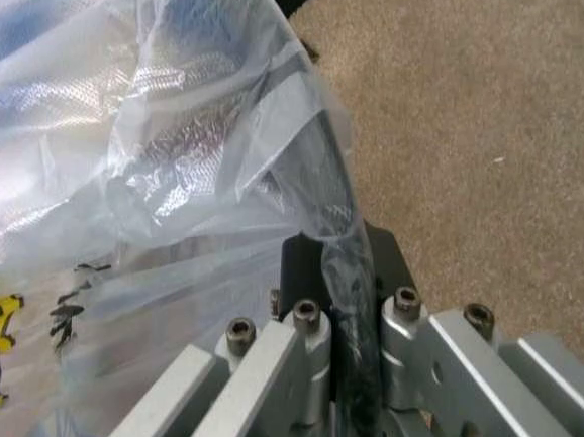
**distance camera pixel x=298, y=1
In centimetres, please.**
47.7 cm

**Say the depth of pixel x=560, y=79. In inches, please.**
12.6 in

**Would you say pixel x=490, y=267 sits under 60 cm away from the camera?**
yes

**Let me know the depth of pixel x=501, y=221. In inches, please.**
12.7 in

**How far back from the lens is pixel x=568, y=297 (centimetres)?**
28.7 cm

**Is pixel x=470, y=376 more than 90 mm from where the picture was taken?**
no

